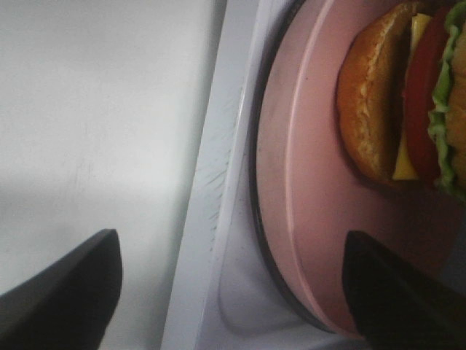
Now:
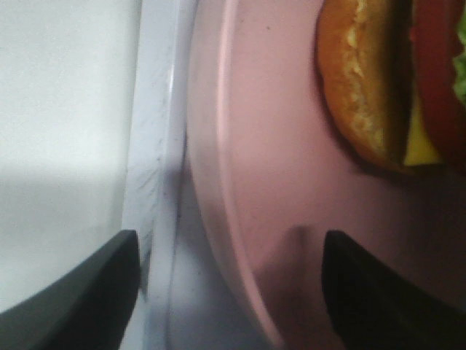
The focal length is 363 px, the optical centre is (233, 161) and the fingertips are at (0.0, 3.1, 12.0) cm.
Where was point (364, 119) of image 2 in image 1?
[367, 145]
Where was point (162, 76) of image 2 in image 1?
[234, 107]
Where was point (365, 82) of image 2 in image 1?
[370, 120]
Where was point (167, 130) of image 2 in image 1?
[235, 145]
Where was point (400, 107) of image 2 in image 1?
[392, 139]
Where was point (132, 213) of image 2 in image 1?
[199, 201]
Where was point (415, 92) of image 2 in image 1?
[403, 131]
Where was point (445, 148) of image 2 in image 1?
[421, 170]
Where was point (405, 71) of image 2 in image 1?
[397, 114]
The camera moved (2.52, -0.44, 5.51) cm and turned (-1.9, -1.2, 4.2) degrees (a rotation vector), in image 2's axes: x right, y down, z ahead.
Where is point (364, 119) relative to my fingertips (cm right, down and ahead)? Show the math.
In image 1: (367, 145)
Lens distortion: small
Corrected for the turn = (367, 145) rotated by (1.9, 1.2, -4.2) degrees = (374, 123)
Shift in x = 374 − 364 = 10 px
Pixels from centre = 374 − 233 = 141 px
Depth = (focal length × move right − pixels from centre × move ahead) / shift = (363 × 2.52 − 141 × 5.51) / 10 = (914.76 − 776.91) / 10 = 137.85 / 10 = 13.8 cm
Right of the camera = (x − centre x) × depth / focal length = (364 − 233) × 13.8 / 363 = 5.0 cm
Down from the camera = (y − centre y) × depth / focal length = (119 − 161) × 13.8 / 363 = -1.6 cm
From the fingertips = (right, down, depth) − fingertips = (5.0, -1.6, 13.8) − (0.0, 3.1, 12.0) = (5.0, -4.7, 1.8) cm
Between the fingers? no
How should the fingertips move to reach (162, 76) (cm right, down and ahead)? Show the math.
In image 1: (234, 107)
Lens distortion: small
Corrected for the turn = (234, 107) rotated by (1.9, 1.2, -4.2) degrees = (237, 94)
Shift in x = 237 − 162 = 75 px
Pixels from centre = 237 − 233 = 4 px
Depth = (focal length × move right − pixels from centre × move ahead) / shift = (363 × 2.52 − 4 × 5.51) / 75 = (914.76 − 22.04) / 75 = 892.72 / 75 = 11.9 cm
Right of the camera = (x − centre x) × depth / focal length = (162 − 233) × 11.9 / 363 = -2.3 cm
Down from the camera = (y − centre y) × depth / focal length = (76 − 161) × 11.9 / 363 = -2.8 cm
From the fingertips = (right, down, depth) − fingertips = (-2.3, -2.8, 11.9) − (0.0, 3.1, 12.0) = (-2.3, -5.9, -0.1) cm
Between the fingers? no
